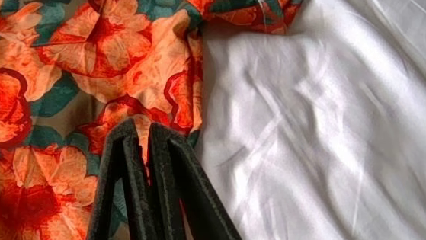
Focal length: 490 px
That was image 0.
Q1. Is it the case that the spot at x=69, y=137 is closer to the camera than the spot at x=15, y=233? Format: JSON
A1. {"estimate": false}

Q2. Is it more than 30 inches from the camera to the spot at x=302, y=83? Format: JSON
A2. {"estimate": false}

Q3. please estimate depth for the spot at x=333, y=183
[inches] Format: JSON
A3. {"estimate_in": 14.4}

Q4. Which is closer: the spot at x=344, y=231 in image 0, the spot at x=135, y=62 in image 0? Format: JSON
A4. {"estimate": "spot at x=344, y=231 in image 0"}

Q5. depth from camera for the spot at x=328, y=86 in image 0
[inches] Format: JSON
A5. {"estimate_in": 16.6}

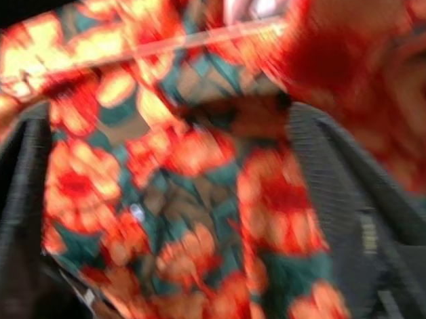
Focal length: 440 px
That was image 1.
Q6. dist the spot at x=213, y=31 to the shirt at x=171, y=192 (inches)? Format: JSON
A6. {"estimate_in": 6.3}

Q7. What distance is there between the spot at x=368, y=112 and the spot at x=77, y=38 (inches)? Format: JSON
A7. {"estimate_in": 11.0}

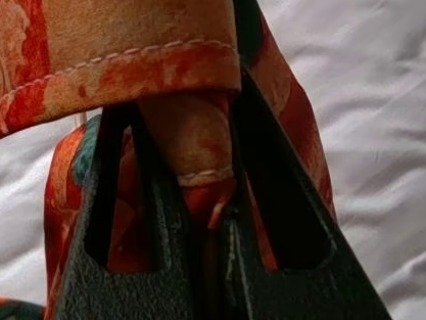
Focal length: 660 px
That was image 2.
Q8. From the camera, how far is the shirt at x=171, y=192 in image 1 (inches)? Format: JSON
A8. {"estimate_in": 17.2}

